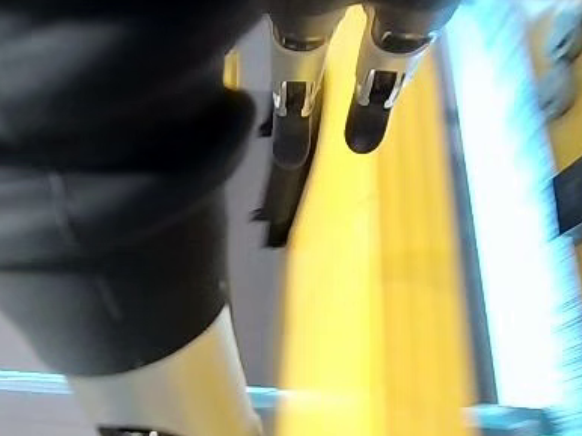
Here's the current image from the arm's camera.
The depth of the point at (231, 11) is 4.9 centimetres.
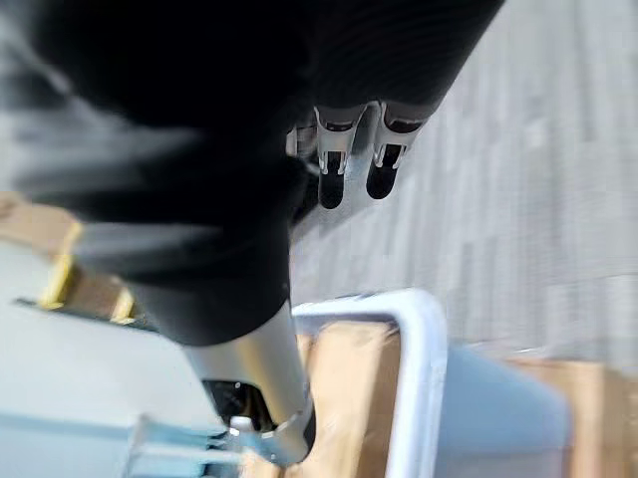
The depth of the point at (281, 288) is 8.2 centimetres.
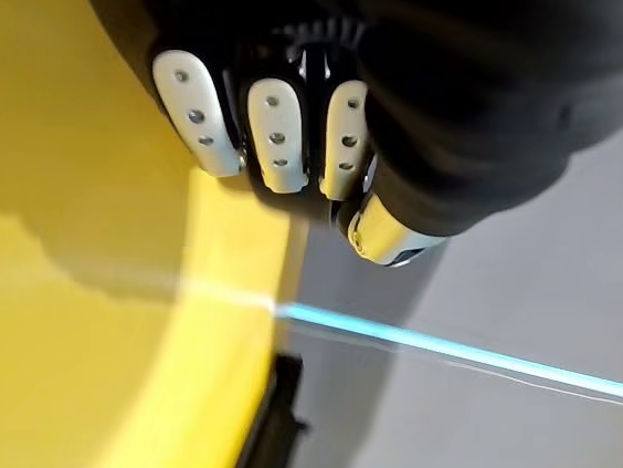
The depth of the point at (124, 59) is 11.1 centimetres.
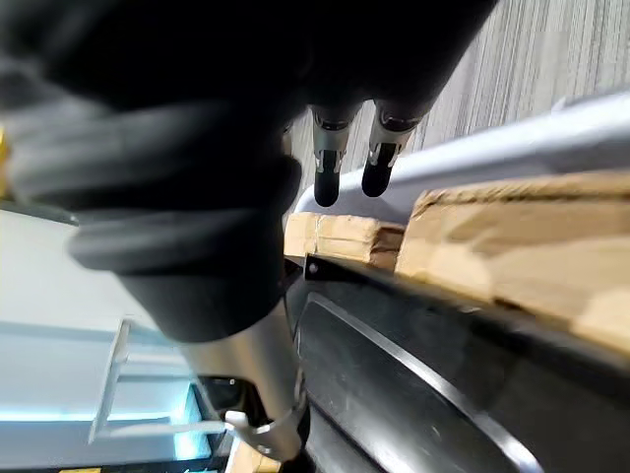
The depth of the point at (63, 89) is 4.1 centimetres.
